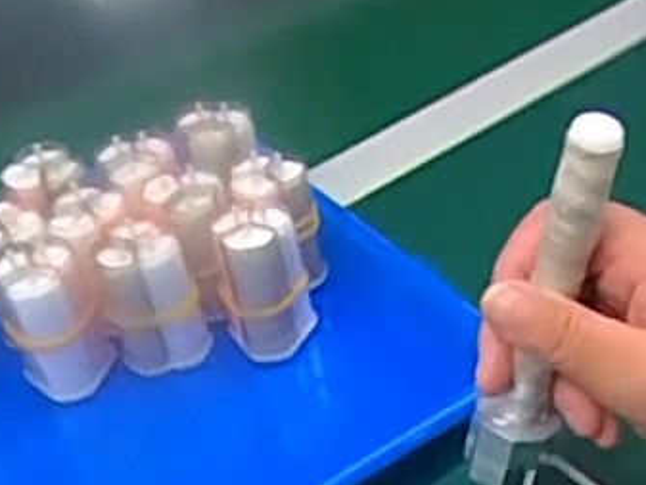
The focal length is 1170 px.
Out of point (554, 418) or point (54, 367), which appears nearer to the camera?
point (554, 418)

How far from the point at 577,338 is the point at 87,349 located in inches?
9.35

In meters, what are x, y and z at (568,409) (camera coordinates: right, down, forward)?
(0.087, 0.059, 0.403)

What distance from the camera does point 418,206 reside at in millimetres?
633

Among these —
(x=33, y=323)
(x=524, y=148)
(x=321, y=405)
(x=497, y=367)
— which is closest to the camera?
(x=497, y=367)

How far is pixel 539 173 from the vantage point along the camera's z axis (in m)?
0.651

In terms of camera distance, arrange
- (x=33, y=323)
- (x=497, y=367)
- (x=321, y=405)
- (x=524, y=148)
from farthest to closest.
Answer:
1. (x=524, y=148)
2. (x=321, y=405)
3. (x=33, y=323)
4. (x=497, y=367)

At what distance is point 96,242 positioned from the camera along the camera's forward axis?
1.635 feet

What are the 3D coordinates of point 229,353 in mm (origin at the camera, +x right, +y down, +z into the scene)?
(-42, 50, 530)

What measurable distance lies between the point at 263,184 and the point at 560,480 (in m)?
0.180

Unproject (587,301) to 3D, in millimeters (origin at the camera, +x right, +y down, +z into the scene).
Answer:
(88, 19, 380)

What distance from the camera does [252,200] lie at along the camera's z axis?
50.7cm

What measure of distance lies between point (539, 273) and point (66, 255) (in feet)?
0.697

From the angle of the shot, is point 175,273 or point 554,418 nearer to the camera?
point 554,418

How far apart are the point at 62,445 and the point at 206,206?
0.126 metres

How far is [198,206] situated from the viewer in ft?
1.677

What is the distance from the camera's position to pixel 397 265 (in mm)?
524

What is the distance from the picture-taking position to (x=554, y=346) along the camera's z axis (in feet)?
1.189

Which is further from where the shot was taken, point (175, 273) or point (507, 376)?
point (175, 273)

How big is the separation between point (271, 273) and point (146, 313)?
0.055 metres

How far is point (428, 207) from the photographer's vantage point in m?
0.635

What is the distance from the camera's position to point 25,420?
0.528m

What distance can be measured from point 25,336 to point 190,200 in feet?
0.289
